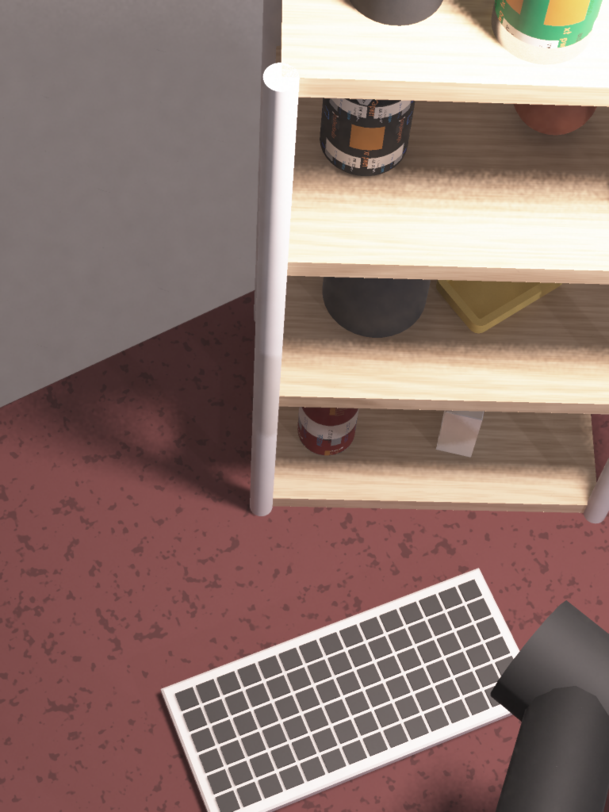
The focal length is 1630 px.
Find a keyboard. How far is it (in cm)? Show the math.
Location: (344, 698)
Edge pixels: (188, 761), (512, 637)
Apparent size = √((512 - 188)² + (761 - 637)²) = 347 px
True size ≈ 30.0 cm
Depth = focal length · true size / apparent size = 1630 · 30.0 / 347 = 140.9 cm
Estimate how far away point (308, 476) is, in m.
1.483
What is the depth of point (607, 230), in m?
1.143
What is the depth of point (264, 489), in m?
1.431
